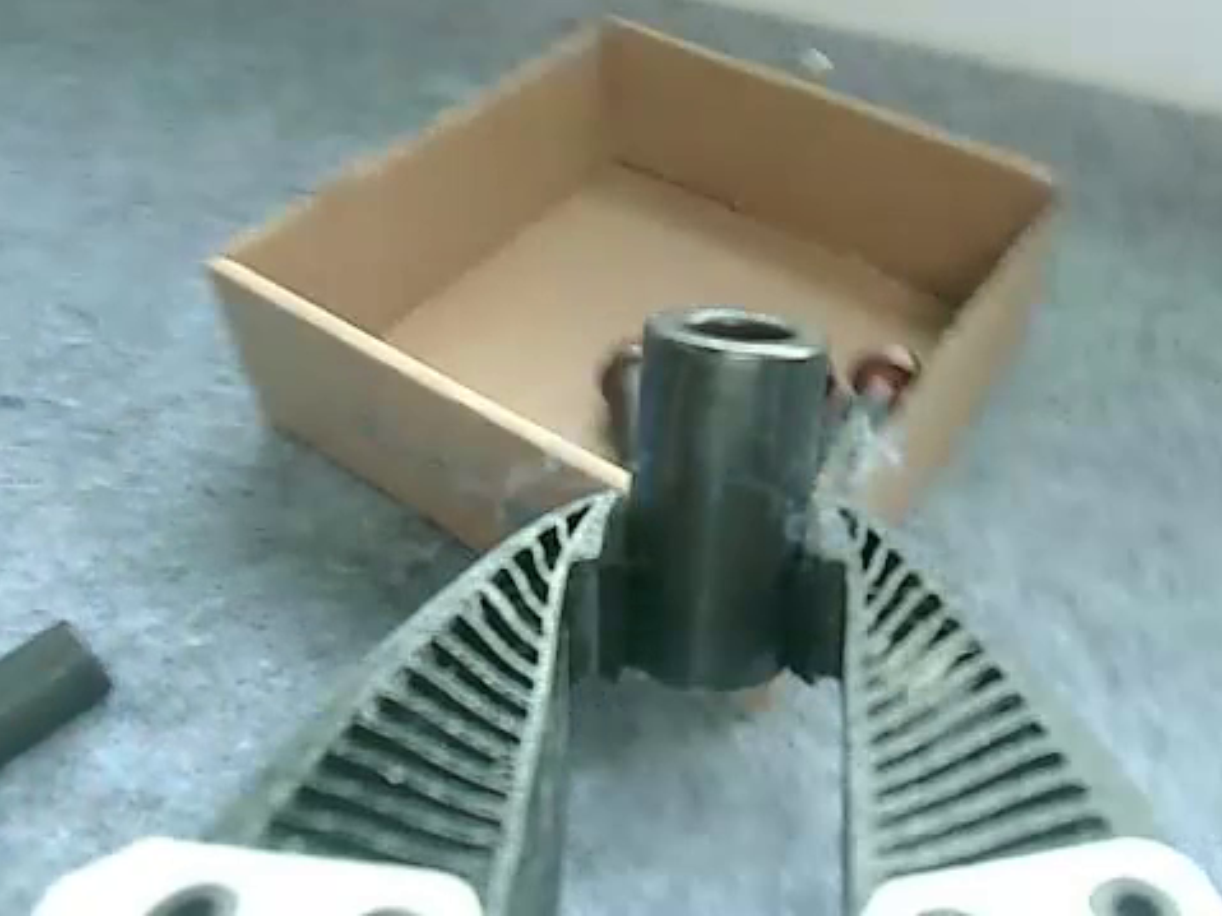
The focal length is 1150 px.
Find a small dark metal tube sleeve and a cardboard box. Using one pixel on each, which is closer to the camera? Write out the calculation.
Small dark metal tube sleeve: pixel (730, 404), depth ≈ 10.5 cm
Cardboard box: pixel (424, 317), depth ≈ 32.5 cm
Depths: 10.5 < 32.5
Closer to the camera: small dark metal tube sleeve
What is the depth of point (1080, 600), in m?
0.264
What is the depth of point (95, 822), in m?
0.215
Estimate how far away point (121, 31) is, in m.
0.450
